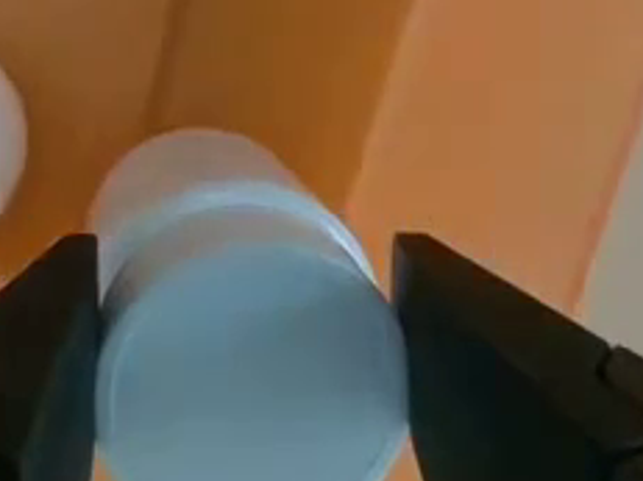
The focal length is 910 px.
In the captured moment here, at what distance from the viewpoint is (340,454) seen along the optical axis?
0.321 ft

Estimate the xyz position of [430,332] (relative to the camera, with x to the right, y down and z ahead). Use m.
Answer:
(0.011, 0.009, 0.097)

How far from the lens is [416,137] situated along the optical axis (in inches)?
6.88

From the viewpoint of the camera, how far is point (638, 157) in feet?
0.609

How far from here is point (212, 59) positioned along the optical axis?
6.40 inches

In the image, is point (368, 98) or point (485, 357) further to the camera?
point (368, 98)

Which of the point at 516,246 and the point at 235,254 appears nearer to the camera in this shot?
the point at 235,254

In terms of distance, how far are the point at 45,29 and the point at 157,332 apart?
0.283ft

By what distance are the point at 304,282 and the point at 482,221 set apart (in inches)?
3.76

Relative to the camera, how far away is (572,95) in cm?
17.9

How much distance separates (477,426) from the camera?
0.292 feet

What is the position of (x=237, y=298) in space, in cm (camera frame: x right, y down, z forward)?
(-0.9, 0.6, 9.2)

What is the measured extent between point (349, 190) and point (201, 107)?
1.28 inches

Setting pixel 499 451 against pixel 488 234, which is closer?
pixel 499 451

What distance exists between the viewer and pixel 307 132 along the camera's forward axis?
17.0 cm

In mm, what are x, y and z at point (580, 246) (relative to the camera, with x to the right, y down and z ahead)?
(49, 0, 188)

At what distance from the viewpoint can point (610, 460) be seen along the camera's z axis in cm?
6.9

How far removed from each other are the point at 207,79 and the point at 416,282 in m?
0.078

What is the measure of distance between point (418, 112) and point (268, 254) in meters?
0.089

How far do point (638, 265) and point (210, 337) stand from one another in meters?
0.124

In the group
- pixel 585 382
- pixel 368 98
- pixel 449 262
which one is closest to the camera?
pixel 585 382

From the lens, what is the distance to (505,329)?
0.282 feet

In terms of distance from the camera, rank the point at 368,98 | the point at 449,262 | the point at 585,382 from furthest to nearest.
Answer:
the point at 368,98 > the point at 449,262 > the point at 585,382
